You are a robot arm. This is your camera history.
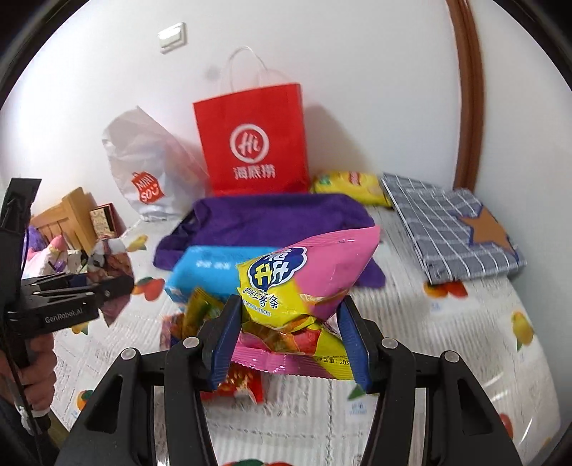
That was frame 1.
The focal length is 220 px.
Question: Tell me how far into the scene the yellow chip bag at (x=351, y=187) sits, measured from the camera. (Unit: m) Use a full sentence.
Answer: The yellow chip bag at (x=351, y=187) has a depth from the camera of 0.471 m.

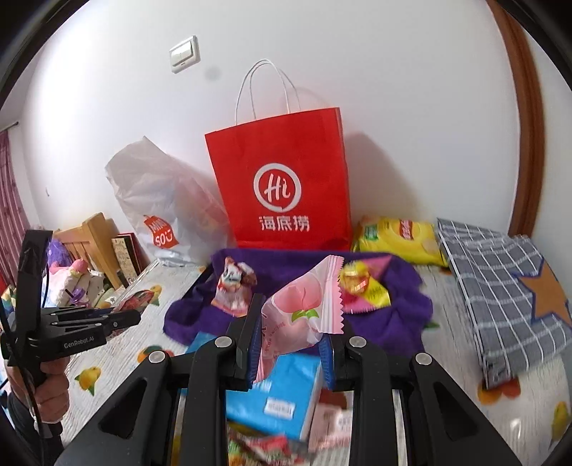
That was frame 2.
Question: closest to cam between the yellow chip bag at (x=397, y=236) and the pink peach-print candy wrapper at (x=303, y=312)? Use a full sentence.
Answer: Comparing the yellow chip bag at (x=397, y=236) and the pink peach-print candy wrapper at (x=303, y=312), the smaller distance from the camera belongs to the pink peach-print candy wrapper.

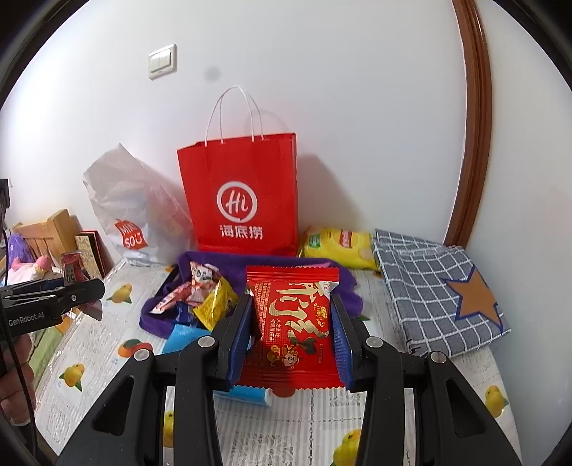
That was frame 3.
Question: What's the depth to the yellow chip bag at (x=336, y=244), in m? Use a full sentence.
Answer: The scene depth at the yellow chip bag at (x=336, y=244) is 0.478 m.

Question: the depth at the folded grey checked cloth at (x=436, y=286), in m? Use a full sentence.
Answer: Measured from the camera, the folded grey checked cloth at (x=436, y=286) is 0.383 m away.

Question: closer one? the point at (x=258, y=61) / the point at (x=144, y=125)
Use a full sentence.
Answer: The nearer to the camera, of the point at (x=258, y=61) and the point at (x=144, y=125), is the point at (x=258, y=61).

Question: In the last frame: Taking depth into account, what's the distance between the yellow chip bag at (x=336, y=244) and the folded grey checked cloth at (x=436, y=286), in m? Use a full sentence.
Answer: The vector from the yellow chip bag at (x=336, y=244) to the folded grey checked cloth at (x=436, y=286) has a length of 0.244 m.

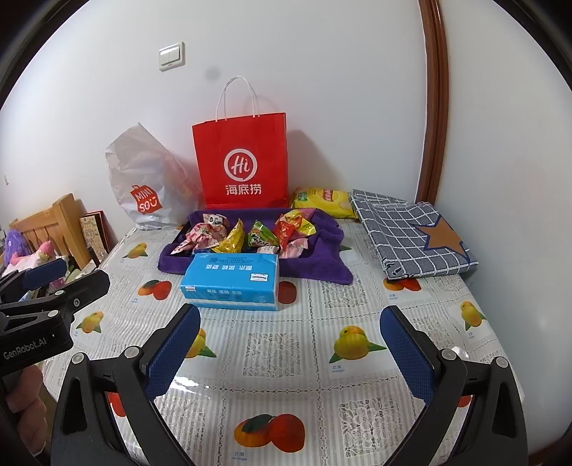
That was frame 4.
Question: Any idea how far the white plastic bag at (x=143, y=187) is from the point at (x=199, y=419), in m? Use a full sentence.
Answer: A straight line from the white plastic bag at (x=143, y=187) to the point at (x=199, y=419) would be 0.535 m long.

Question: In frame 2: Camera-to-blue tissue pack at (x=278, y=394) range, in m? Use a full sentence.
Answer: In camera coordinates, the blue tissue pack at (x=278, y=394) has a depth of 0.163 m.

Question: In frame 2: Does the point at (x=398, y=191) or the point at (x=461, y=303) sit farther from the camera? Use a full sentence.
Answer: Comparing how far the point at (x=398, y=191) and the point at (x=461, y=303) are from the camera, the farther is the point at (x=398, y=191).

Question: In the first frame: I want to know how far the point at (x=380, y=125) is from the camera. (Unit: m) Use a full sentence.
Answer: In camera coordinates, the point at (x=380, y=125) has a depth of 0.468 m.

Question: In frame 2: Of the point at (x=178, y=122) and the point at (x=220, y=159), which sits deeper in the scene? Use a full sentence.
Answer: When the point at (x=178, y=122) and the point at (x=220, y=159) are compared by camera distance, the farther is the point at (x=178, y=122).

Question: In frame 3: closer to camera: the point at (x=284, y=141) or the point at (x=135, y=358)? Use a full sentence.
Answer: From the camera's viewpoint, the closer of the point at (x=284, y=141) and the point at (x=135, y=358) is the point at (x=135, y=358).

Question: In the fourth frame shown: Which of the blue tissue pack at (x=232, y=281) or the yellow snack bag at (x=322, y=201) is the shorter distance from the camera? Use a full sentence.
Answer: Of the blue tissue pack at (x=232, y=281) and the yellow snack bag at (x=322, y=201), the camera is closer to the blue tissue pack.

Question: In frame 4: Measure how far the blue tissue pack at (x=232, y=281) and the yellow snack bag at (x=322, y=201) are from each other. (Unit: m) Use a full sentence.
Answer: The distance from the blue tissue pack at (x=232, y=281) to the yellow snack bag at (x=322, y=201) is 0.357 m.

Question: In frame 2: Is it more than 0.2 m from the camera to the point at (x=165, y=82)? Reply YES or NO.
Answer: YES

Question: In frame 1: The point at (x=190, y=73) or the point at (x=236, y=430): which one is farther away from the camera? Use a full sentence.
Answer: Measured from the camera, the farther of the point at (x=190, y=73) and the point at (x=236, y=430) is the point at (x=190, y=73).

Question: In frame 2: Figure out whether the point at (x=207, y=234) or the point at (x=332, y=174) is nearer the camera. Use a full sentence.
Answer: Checking the point at (x=332, y=174) against the point at (x=207, y=234), the one with less depth is the point at (x=332, y=174).

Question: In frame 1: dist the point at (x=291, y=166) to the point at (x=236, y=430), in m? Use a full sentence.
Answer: Going straight from the point at (x=291, y=166) to the point at (x=236, y=430) covers 0.446 m.

